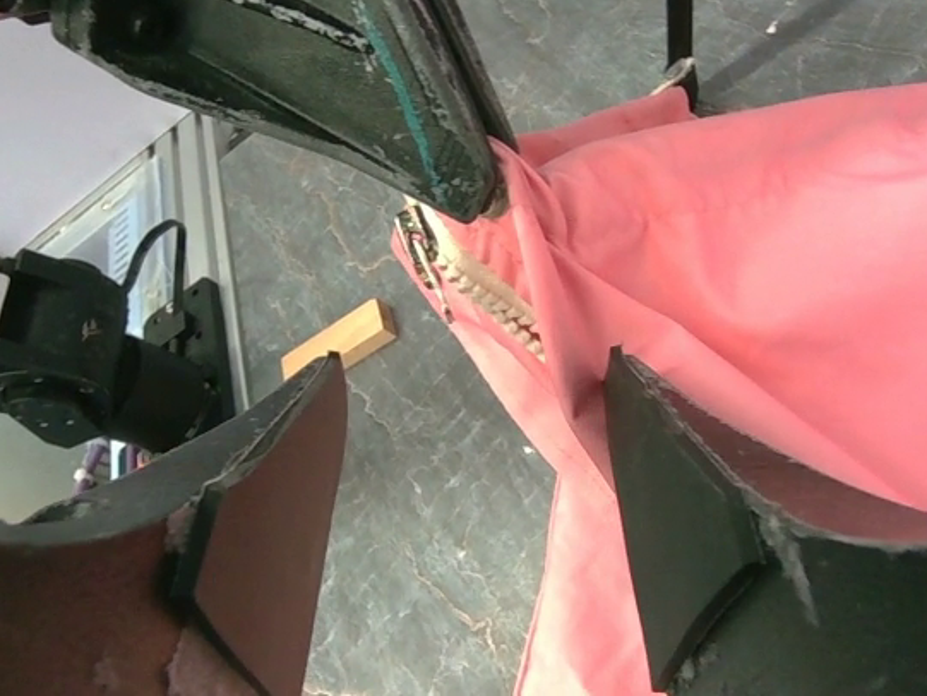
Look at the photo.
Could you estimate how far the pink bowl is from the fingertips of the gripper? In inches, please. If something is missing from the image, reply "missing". missing
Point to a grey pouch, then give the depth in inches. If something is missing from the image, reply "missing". missing
